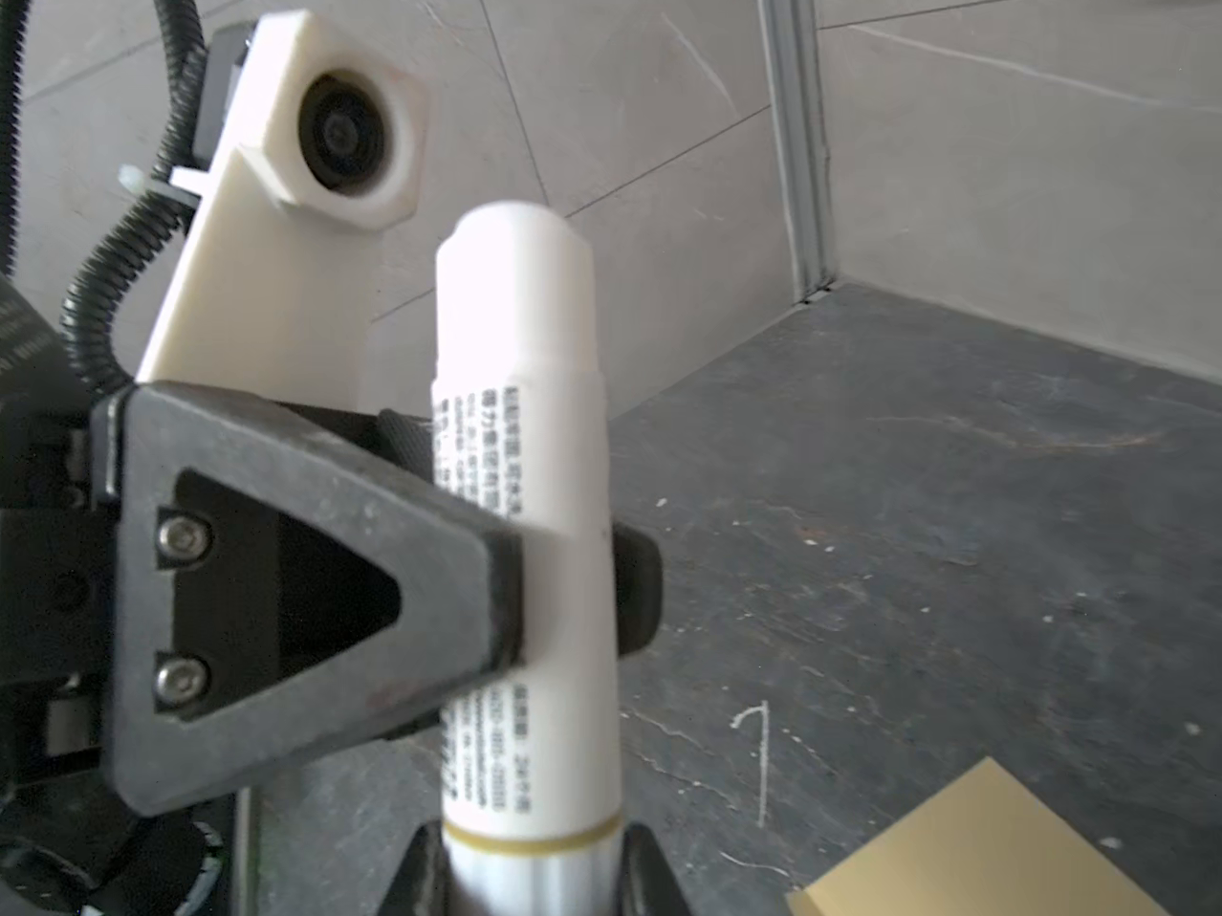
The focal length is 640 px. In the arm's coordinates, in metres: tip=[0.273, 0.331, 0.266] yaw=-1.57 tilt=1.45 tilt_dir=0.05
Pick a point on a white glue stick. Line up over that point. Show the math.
White glue stick: at (532, 778)
Spot straight below the gripper: (532, 854)
Error right in the picture ~ 0.008 m
Error up in the picture ~ -0.004 m
Picture right, in the arm's axes = (cos(yaw), sin(yaw)) = (cos(-1.57), sin(-1.57)) = (0.001, -1.000)
Picture up, in the arm's axes = (-sin(yaw), cos(yaw)) = (1.000, 0.001)
Move = error right * picture right + error up * picture up = 0.008 * (0.001, -1.000) + (-0.004) * (1.000, 0.001) = (-0.004, -0.008) m
New position = tip + move = (0.273, 0.331) + (-0.004, -0.008) = (0.269, 0.323) m
Length of the move = sqrt((-0.004)**2 + (-0.008)**2) = 0.009 m
Lined up before moving (within 0.02 m)? 0.009 < 0.02, so yes
